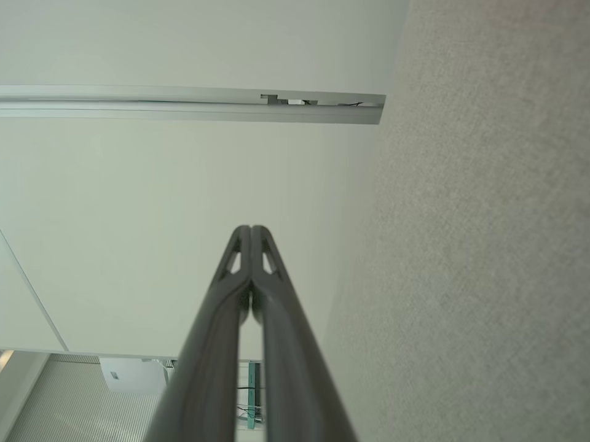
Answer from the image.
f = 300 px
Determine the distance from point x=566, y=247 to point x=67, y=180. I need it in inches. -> 34.4 in.
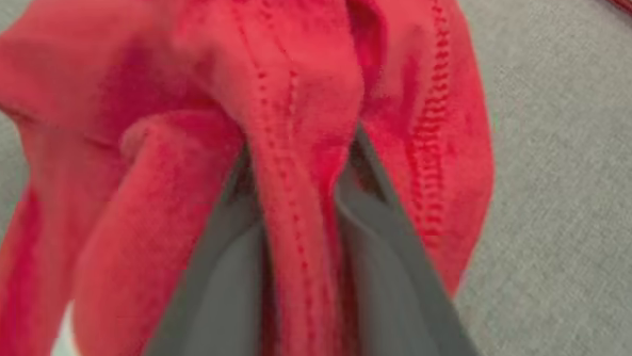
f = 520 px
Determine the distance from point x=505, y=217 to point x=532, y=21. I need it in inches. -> 5.1 in.
